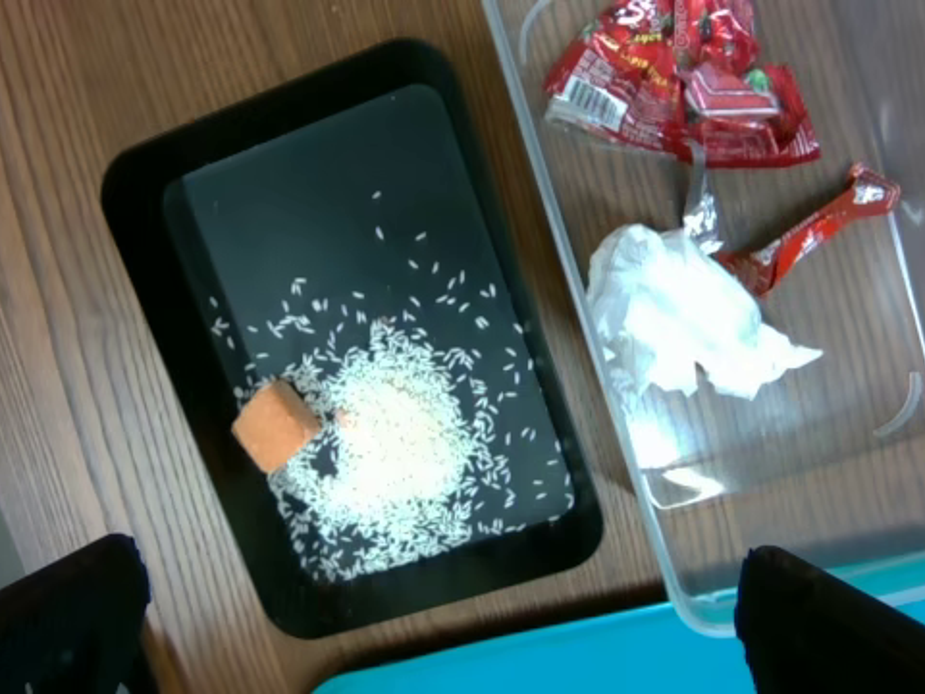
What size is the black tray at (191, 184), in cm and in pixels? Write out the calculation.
Real size ~ 27.6 cm
Opposite edges: (260, 98), (461, 599)
Size in pixels = sqrt((461 - 260)**2 + (599 - 98)**2) = 540 px
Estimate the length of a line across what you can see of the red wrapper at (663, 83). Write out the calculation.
Real size ~ 11.4 cm
Opposite edges: (546, 83), (794, 83)
Size in pixels = 794 - 546 = 248 px
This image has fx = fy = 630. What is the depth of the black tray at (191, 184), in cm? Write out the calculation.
Depth = focal length * real size / size in pixels = 630 * 27.6 / 540 = 32.2 cm
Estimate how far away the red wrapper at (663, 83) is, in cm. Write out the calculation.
Depth = focal length * real size / size in pixels = 630 * 11.4 / 248 = 29.0 cm
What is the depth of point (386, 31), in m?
0.322
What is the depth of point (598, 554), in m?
0.352
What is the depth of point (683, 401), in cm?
33.5
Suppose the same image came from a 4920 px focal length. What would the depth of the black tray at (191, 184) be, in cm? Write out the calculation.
Depth = focal length * real size / size in pixels = 4920 * 27.6 / 540 = 251.5 cm
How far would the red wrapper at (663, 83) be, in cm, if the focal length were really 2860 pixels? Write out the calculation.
Depth = focal length * real size / size in pixels = 2860 * 11.4 / 248 = 131.5 cm
